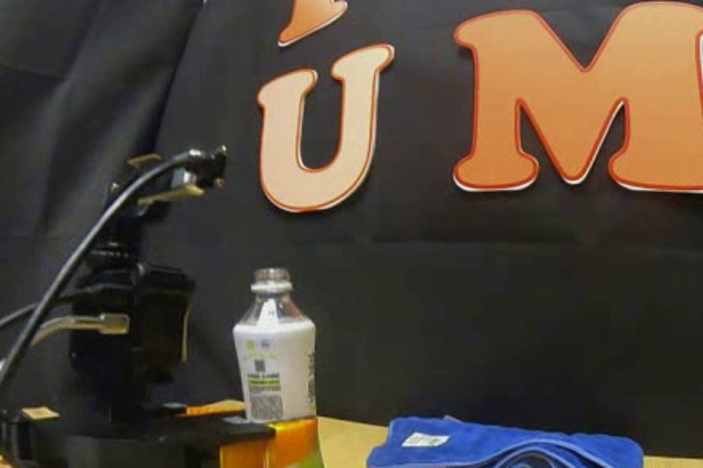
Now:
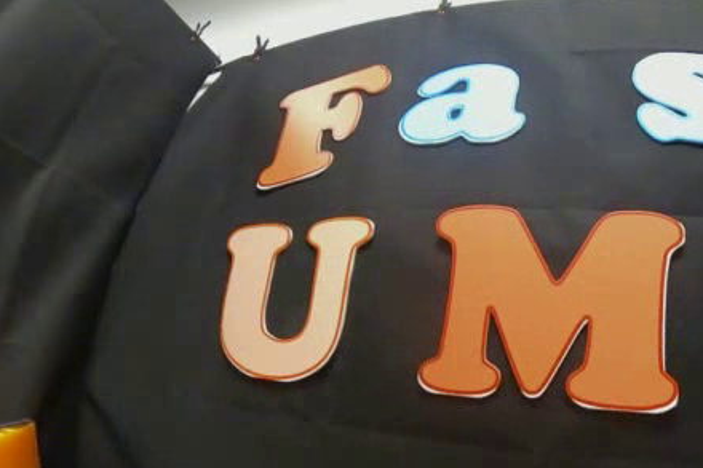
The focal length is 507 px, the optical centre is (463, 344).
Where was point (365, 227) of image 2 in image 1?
[385, 52]
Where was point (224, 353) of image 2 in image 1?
[265, 196]
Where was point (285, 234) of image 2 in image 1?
[309, 76]
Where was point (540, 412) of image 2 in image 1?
[586, 200]
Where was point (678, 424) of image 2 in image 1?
out of view
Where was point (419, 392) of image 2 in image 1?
[457, 192]
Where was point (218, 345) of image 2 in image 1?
[259, 190]
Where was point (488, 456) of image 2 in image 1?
[535, 254]
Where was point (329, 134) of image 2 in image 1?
out of view
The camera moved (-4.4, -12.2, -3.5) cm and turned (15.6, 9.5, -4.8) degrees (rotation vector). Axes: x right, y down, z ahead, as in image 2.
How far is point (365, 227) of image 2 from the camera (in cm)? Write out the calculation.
Match in image 1: (385, 52)
Lens distortion: too large to triangulate
Depth ≈ 79.4 cm
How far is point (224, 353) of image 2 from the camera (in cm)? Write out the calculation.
Match in image 1: (265, 196)
Lens distortion: too large to triangulate
Depth ≈ 81.9 cm
